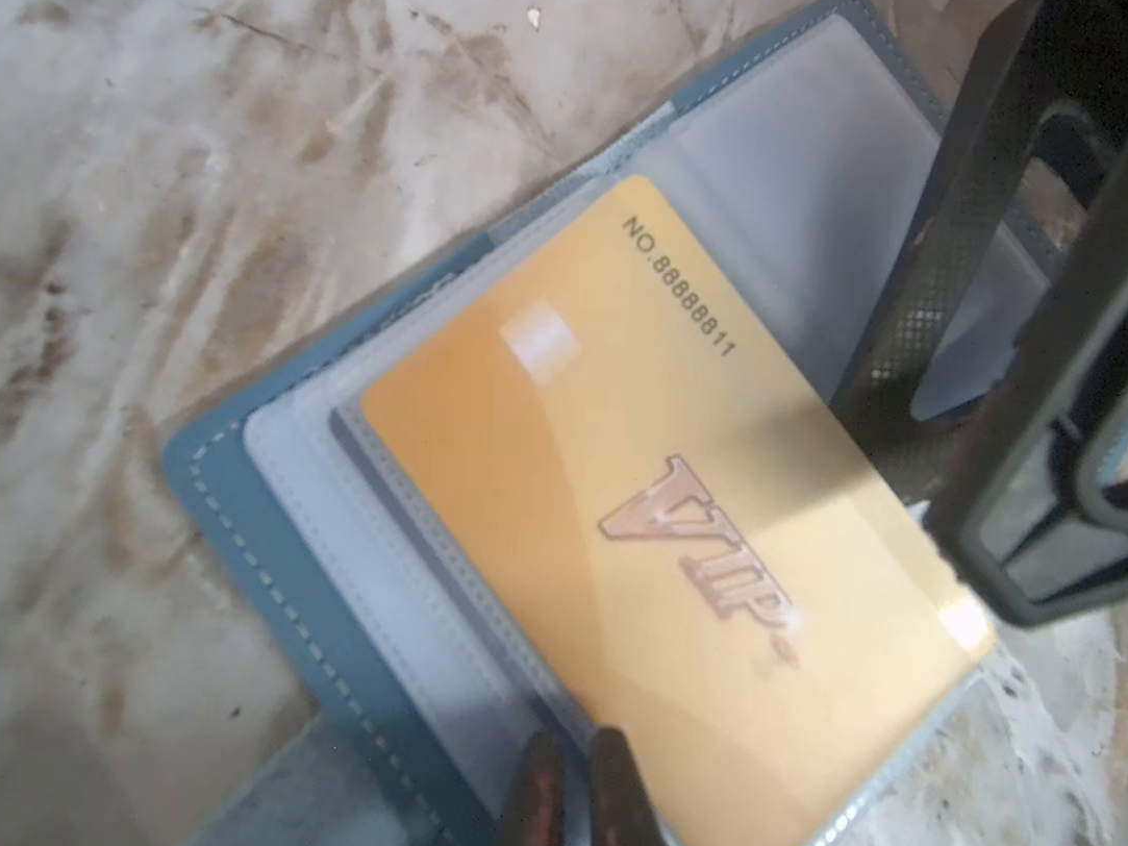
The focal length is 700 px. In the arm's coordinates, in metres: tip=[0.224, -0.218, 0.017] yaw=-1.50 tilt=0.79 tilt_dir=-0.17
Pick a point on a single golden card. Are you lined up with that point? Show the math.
Single golden card: at (671, 544)
Going straight down, the gripper lands at: (550, 770)
Error right in the image ≈ 0.014 m
Error up in the image ≈ 0.029 m
Image right, in the arm's axes = (cos(yaw), sin(yaw)) = (cos(-1.50), sin(-1.50)) = (0.071, -0.997)
Image up, in the arm's axes = (-sin(yaw), cos(yaw)) = (0.997, 0.071)
Move = error right · image right + error up · image up = 0.014 · (0.071, -0.997) + 0.029 · (0.997, 0.071) = (0.030, -0.012) m
Target = tip + move = (0.224, -0.218) + (0.030, -0.012) = (0.254, -0.230) m
Length of the move = √(0.030² + (-0.012)²) = 0.032 m
Lined up (within 0.02 m)? 0.032 ≥ 0.02, so no
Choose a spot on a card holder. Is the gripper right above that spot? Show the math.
Card holder: at (281, 544)
Going straight down, the gripper lands at: (550, 770)
Error right in the image ≈ -0.039 m
Error up in the image ≈ 0.029 m
Image right, in the arm's axes = (cos(yaw), sin(yaw)) = (cos(-1.50), sin(-1.50)) = (0.071, -0.997)
Image up, in the arm's axes = (-sin(yaw), cos(yaw)) = (0.997, 0.071)
Move = error right · image right + error up · image up = -0.039 · (0.071, -0.997) + 0.029 · (0.997, 0.071) = (0.026, 0.041) m
Target = tip + move = (0.224, -0.218) + (0.026, 0.041) = (0.250, -0.177) m
Length of the move = √(0.026² + 0.041²) = 0.049 m
Lined up (within 0.02 m)? 0.049 ≥ 0.02, so no
